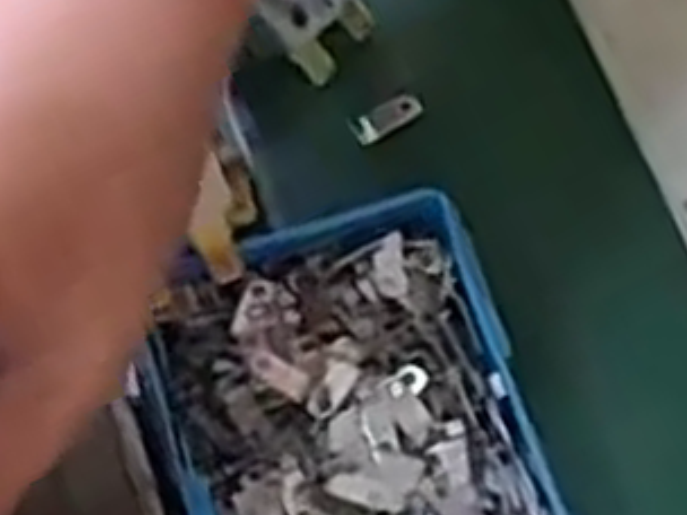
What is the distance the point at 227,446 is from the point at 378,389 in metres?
0.03

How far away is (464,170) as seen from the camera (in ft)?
1.17

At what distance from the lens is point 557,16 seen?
1.172 feet

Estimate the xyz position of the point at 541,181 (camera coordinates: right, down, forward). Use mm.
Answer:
(45, -17, 356)

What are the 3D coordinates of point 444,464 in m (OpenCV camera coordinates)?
(0.020, 0.041, 0.308)

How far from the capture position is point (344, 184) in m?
0.35

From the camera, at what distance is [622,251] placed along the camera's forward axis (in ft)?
1.17

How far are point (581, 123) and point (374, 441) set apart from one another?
9.4 centimetres

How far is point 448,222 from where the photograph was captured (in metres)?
0.32

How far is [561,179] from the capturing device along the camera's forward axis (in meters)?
0.36

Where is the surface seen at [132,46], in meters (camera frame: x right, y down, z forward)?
(-0.030, -0.030, 0.224)

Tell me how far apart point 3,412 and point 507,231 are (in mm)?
159

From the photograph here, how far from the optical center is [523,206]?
1.169 feet

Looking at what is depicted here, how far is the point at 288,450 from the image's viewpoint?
310 mm

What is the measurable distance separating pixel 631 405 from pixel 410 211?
76mm

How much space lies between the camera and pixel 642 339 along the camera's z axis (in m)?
0.36

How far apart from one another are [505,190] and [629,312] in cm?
4.0
